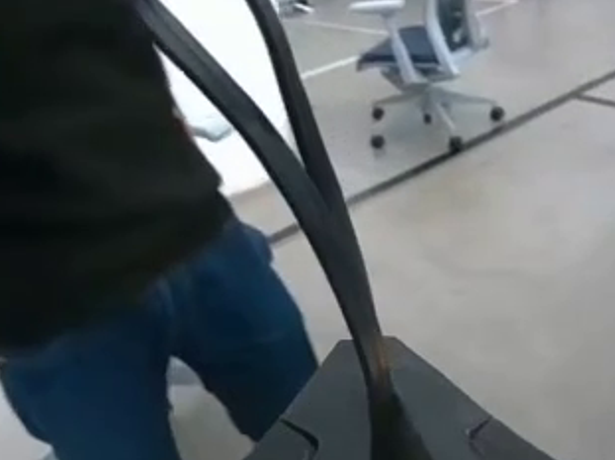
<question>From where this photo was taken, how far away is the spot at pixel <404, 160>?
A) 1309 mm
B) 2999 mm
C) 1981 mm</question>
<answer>B</answer>
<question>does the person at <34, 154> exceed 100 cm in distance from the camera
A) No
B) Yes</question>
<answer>A</answer>
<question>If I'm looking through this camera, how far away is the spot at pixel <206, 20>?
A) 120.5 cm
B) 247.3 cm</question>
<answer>B</answer>
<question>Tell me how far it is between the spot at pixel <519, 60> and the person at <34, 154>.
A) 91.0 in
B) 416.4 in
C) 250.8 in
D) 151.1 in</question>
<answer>D</answer>
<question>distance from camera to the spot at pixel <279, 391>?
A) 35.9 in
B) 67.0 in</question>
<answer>A</answer>
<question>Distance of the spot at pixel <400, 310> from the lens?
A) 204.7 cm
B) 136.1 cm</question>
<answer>A</answer>
